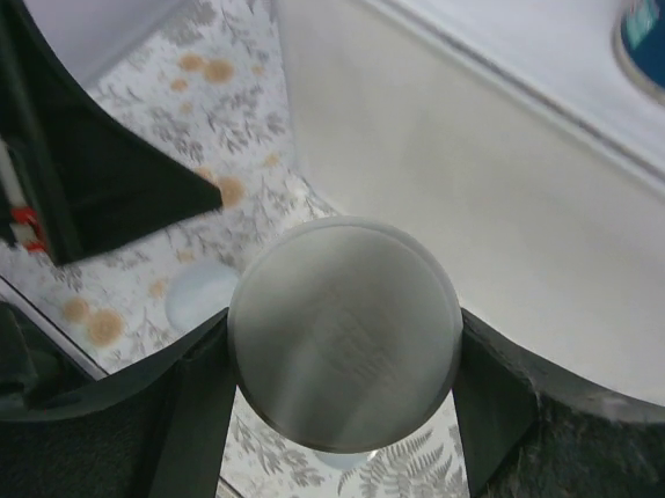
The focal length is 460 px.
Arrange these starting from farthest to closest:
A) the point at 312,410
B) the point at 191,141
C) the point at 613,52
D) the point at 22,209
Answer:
the point at 191,141 > the point at 613,52 > the point at 22,209 > the point at 312,410

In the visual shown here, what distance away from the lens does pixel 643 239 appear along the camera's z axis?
0.239 metres

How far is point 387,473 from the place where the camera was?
43.9cm

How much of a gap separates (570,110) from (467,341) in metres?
0.161

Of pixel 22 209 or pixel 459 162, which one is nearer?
pixel 22 209

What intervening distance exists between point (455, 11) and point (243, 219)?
35.0 cm

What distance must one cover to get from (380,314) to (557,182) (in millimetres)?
180

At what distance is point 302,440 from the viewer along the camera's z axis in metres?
0.123

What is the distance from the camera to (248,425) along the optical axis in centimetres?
45.6

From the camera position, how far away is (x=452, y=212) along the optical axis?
35.8 cm

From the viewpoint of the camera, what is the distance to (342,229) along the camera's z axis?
0.433 feet

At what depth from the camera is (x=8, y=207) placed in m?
0.194

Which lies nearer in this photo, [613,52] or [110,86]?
[613,52]

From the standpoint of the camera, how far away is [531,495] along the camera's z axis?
75 millimetres

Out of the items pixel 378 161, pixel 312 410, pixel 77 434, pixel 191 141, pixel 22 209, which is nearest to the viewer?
pixel 77 434

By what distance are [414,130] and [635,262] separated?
15.9 cm

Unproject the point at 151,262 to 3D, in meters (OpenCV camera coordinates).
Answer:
(-0.205, 0.015, 0.517)

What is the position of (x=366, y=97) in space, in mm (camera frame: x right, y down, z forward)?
(24, -106, 318)

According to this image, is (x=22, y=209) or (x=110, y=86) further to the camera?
(x=110, y=86)

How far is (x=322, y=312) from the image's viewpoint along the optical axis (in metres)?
0.126

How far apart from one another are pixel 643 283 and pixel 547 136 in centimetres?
11.2

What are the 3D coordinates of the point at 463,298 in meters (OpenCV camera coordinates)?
(0.138, 0.052, 0.470)

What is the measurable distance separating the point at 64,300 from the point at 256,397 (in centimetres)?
46.7
